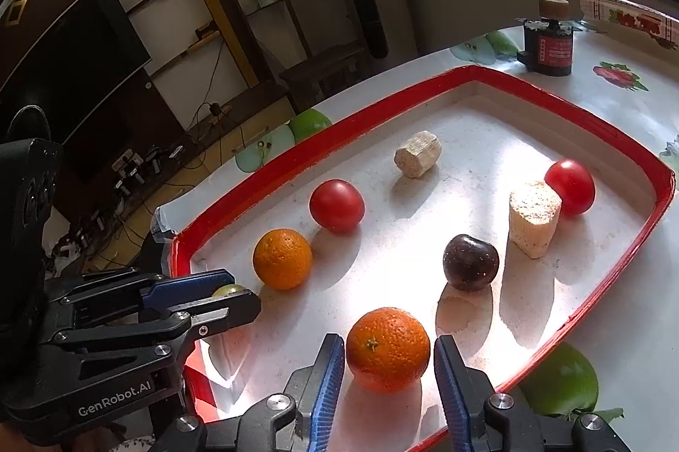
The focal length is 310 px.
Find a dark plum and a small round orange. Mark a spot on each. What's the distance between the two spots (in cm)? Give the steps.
Dark plum: pixel (469, 260), depth ~ 14.0 cm
Small round orange: pixel (388, 349), depth ~ 11.5 cm
Gap in the image plane ~ 5.1 cm
Depth gap = 14.0 - 11.5 = 2.5 cm
Straight-line distance = sqrt(gap in the image plane**2 + depth gap**2) = sqrt(5.1**2 + 2.5**2) = 5.7 cm
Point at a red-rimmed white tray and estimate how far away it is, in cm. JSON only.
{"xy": [500, 129], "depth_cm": 22.0}
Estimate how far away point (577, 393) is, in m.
0.116
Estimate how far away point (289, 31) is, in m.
1.435
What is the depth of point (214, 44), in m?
1.311
